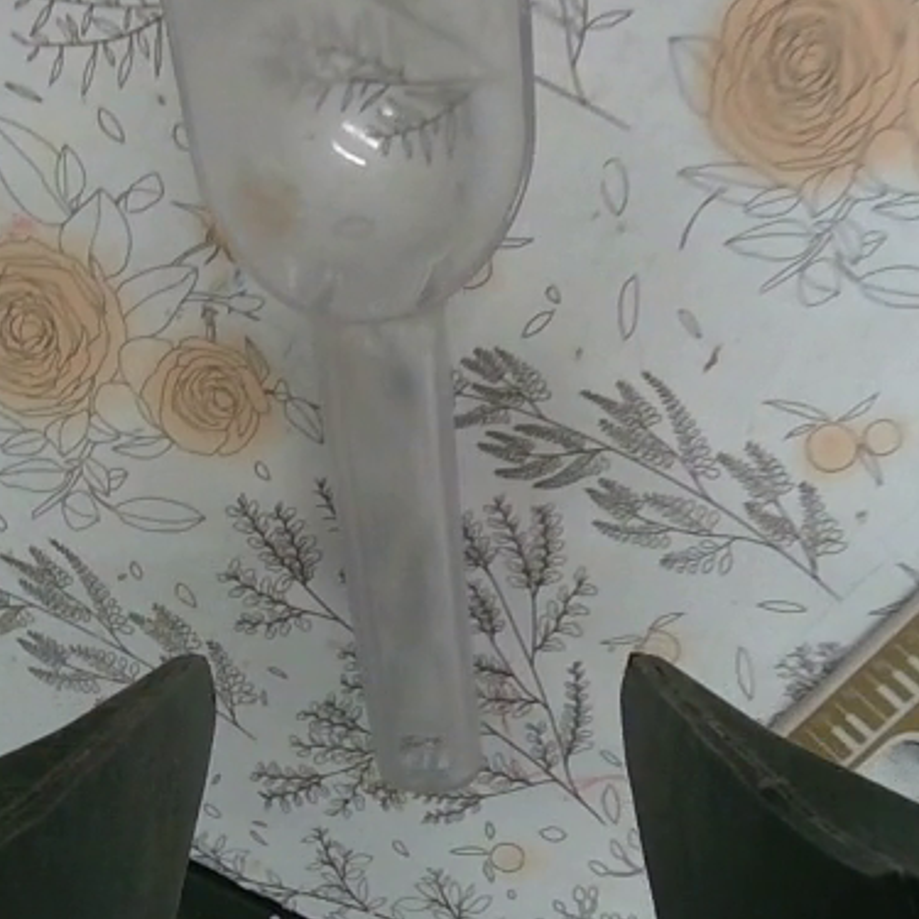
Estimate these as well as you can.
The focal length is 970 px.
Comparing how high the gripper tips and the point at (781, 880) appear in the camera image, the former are higher.
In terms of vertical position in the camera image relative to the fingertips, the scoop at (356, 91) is further up.
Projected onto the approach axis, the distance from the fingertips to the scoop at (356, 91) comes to 11.6 centimeters.
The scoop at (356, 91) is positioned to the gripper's left.
